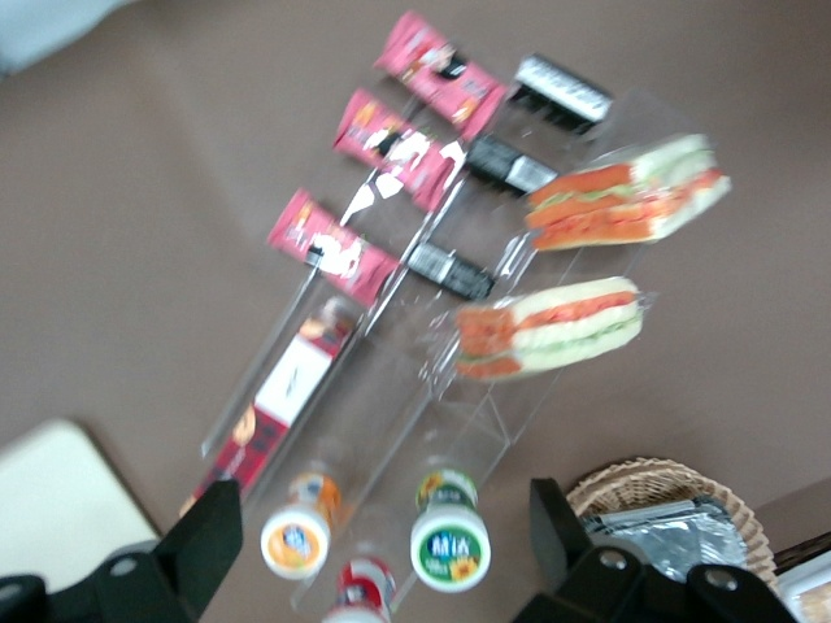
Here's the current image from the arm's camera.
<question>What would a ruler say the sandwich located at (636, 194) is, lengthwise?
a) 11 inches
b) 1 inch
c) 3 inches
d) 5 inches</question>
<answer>d)</answer>
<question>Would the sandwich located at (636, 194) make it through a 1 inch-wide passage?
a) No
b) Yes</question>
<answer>a)</answer>
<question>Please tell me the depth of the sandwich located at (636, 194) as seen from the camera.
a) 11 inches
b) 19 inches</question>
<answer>a)</answer>
